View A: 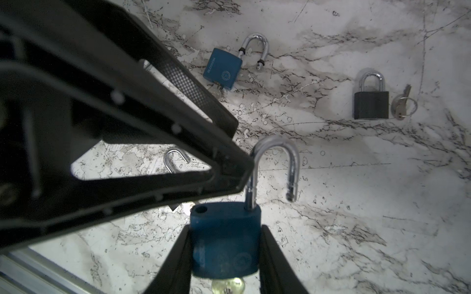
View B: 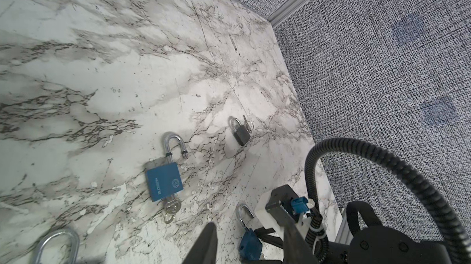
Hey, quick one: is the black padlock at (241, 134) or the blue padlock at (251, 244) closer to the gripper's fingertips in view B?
the blue padlock
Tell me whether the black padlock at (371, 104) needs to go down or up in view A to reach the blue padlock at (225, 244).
down
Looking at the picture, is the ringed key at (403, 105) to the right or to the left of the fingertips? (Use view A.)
right
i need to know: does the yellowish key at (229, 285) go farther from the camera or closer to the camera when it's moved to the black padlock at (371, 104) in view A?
farther
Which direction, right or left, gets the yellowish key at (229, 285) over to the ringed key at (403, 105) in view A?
right
